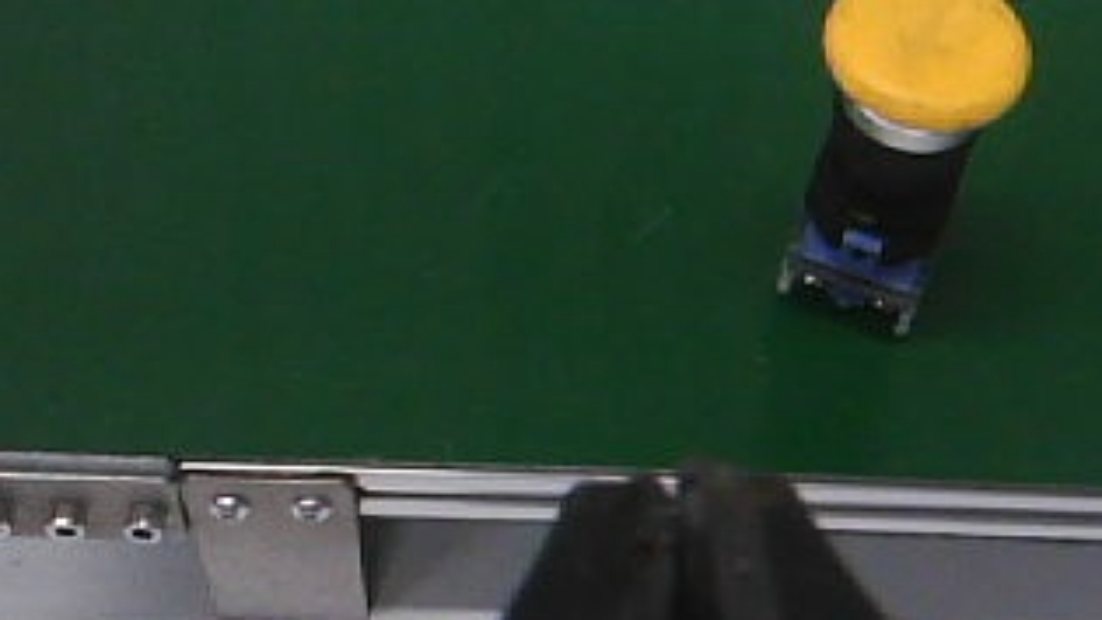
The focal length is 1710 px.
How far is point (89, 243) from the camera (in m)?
0.358
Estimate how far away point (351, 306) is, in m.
0.355
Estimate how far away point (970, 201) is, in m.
0.384
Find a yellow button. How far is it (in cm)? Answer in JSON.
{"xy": [925, 47], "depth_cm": 30.8}
